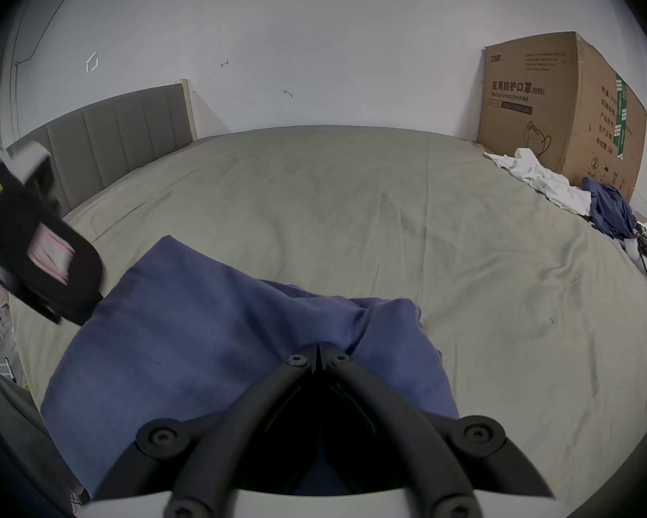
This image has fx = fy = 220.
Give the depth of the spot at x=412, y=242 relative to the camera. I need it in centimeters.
20.6 cm
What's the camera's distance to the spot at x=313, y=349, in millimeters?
100 mm
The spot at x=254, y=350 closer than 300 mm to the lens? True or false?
True
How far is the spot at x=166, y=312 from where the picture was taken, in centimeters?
12.0 cm
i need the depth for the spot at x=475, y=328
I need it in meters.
0.130 m
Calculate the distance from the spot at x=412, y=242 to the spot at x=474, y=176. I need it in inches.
12.6 in
